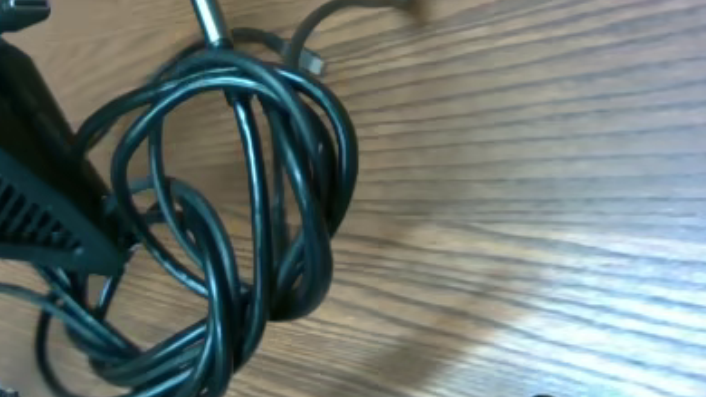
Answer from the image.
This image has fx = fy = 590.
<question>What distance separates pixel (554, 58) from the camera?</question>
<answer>10.1 in.</answer>
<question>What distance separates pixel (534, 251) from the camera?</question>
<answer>9.4 in.</answer>
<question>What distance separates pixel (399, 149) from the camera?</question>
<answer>11.0 in.</answer>
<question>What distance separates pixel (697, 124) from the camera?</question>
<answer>8.9 in.</answer>
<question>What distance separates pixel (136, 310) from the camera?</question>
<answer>12.9 in.</answer>
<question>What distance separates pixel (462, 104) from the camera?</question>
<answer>10.7 in.</answer>
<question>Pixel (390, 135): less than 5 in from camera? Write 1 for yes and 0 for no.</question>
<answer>0</answer>
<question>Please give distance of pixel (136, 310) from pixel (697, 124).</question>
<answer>11.1 in.</answer>
